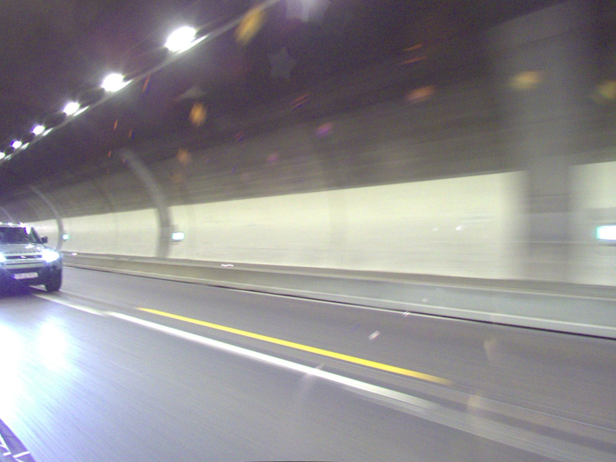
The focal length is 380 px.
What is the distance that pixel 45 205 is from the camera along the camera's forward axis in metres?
36.7

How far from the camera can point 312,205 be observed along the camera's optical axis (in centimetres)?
1563

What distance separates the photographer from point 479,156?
11.3 m

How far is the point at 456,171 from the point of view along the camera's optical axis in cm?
1179

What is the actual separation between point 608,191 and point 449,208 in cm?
386

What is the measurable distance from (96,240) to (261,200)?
1945 cm

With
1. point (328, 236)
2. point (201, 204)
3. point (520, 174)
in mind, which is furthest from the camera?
point (201, 204)

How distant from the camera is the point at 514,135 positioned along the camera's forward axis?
34.6ft

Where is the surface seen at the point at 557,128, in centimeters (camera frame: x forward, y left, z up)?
(992, -628, 253)

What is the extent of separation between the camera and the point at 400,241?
13165 mm

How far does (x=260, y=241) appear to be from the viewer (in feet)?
57.6

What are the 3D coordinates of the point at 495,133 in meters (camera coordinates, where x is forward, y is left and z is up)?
(10.76, -5.15, 2.62)

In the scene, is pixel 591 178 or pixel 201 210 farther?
pixel 201 210

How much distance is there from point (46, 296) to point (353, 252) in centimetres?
956

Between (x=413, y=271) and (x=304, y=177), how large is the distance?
5.76 m

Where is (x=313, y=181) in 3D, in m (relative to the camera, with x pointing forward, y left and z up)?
(15.25, -0.20, 1.89)

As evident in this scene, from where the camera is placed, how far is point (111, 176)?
24668 mm

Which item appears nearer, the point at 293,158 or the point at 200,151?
the point at 293,158

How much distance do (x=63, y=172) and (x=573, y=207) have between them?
31.0 metres

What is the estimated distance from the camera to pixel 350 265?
1415 cm

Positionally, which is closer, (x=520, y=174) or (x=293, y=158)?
(x=520, y=174)

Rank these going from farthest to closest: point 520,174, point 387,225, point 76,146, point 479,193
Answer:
point 76,146 → point 387,225 → point 479,193 → point 520,174

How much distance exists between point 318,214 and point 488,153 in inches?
258
